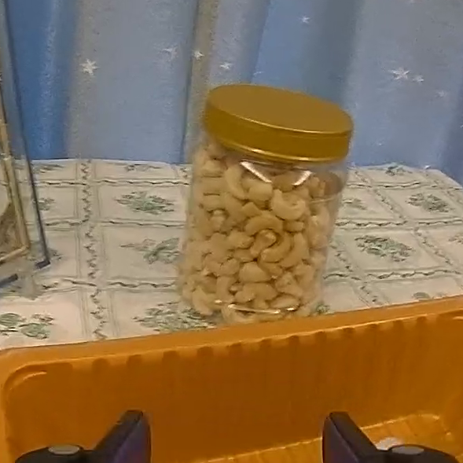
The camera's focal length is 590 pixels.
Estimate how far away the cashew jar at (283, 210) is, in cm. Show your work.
True span ≈ 9.4 cm
Opposite edges: (188, 196), (337, 218)
Span in the image = √((337 − 188)² + (218 − 196)²) = 151 px
Distance = focal length × true span ÷ span in the image = 590 × 9.4 ÷ 151 = 36.7 cm
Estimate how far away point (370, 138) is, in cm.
69.0
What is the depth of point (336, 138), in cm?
33.3
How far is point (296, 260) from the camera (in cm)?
36.1
